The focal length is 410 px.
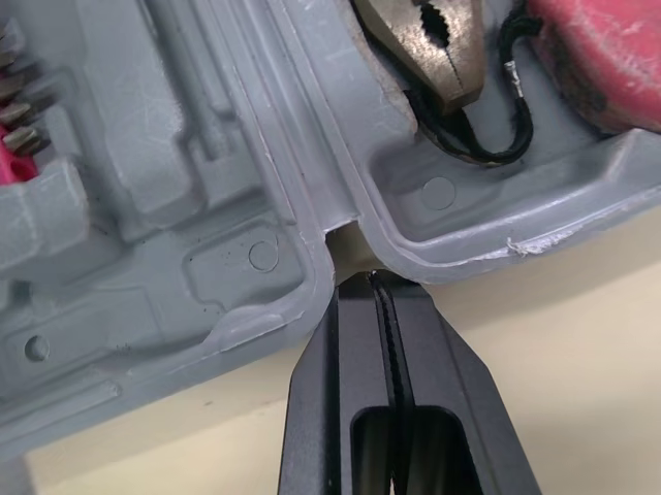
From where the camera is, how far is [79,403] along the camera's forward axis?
0.096 metres

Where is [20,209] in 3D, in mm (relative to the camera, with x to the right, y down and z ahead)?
(-76, -10, 101)

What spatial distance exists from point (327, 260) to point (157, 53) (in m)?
0.067

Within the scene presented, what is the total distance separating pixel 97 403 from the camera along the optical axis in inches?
3.70

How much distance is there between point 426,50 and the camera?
86 mm

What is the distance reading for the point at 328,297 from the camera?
0.085m

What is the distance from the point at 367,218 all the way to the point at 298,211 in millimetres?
15

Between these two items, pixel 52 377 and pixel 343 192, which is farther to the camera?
pixel 52 377

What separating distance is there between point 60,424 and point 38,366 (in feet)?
0.078

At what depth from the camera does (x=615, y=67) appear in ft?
0.249

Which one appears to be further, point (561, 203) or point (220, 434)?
point (220, 434)

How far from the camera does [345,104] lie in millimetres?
89

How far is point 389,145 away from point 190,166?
4.8cm

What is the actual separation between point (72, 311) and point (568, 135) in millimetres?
132

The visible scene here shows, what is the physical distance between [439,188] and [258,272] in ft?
0.158

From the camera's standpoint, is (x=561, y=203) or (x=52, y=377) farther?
(x=52, y=377)

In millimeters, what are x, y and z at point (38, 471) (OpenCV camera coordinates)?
(-84, 64, 119)

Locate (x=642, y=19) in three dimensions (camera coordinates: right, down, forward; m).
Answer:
(0.058, -0.043, 0.075)

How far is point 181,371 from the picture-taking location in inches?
3.55

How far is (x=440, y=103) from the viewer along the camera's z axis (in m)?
0.087

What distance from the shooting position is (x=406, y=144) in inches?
3.57
